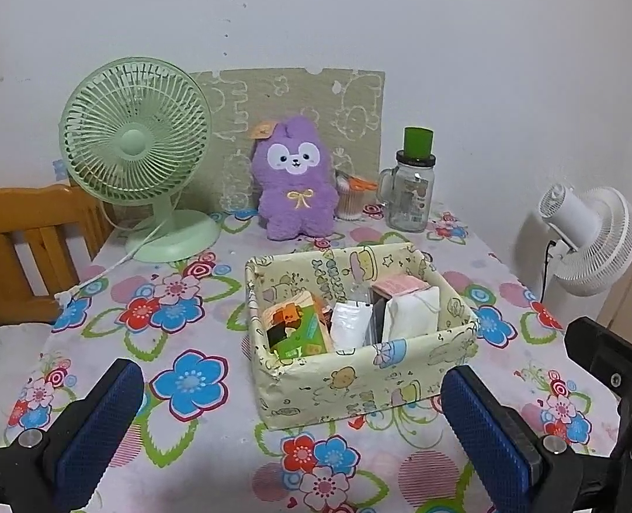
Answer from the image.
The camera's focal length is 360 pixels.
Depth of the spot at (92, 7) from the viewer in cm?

44.8

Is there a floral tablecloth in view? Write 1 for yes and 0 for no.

1

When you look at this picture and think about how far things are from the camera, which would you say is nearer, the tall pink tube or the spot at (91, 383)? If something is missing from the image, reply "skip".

skip

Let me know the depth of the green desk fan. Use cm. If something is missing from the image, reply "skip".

40.1

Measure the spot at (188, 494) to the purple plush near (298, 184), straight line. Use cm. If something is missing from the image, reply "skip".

48.1

